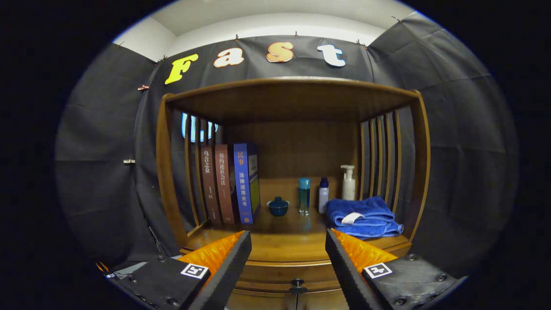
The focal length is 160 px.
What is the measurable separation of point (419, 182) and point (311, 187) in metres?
0.411

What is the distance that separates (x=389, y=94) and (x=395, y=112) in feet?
0.423

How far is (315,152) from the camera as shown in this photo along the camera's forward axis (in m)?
0.612

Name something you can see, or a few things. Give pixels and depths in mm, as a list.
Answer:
- pump bottle (348, 182): 500 mm
- small blue lidded cup (278, 206): 498 mm
- counter (285, 245): 330 mm
- closed drawer (290, 272): 245 mm
- wooden cabinet (290, 103): 393 mm
- folded blue towel (361, 216): 306 mm

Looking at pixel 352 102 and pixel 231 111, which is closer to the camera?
pixel 352 102

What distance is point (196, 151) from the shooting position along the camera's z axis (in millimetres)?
450

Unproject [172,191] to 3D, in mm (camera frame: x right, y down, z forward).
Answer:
(-235, 86, 300)

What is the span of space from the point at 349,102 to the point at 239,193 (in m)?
0.423

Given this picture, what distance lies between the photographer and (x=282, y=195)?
0.616 metres

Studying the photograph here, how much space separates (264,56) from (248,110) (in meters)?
0.974

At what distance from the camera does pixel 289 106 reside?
0.423m

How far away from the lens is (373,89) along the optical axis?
258 millimetres

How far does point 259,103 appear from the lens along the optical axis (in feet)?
1.268

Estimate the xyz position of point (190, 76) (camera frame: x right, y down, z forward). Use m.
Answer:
(-0.738, -0.782, 1.068)

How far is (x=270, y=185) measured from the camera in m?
0.623

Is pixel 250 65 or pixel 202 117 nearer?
pixel 202 117

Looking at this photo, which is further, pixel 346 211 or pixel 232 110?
pixel 232 110

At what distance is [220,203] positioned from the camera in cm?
45.3
